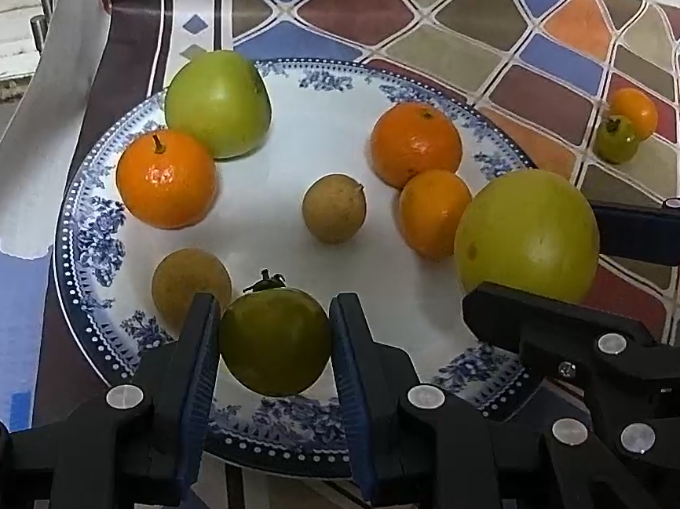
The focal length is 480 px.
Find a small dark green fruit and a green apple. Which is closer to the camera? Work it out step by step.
Small dark green fruit: at (276, 341), depth ~ 10.8 cm
Green apple: at (218, 103), depth ~ 19.8 cm
Compare the depths: 10.8 < 19.8
Closer: small dark green fruit
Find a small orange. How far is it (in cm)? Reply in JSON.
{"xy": [633, 110], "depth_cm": 24.8}
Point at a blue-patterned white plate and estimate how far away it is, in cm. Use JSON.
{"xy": [115, 248], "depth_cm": 18.1}
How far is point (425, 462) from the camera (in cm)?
6.6
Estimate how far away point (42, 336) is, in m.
0.168
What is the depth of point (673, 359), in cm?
6.9
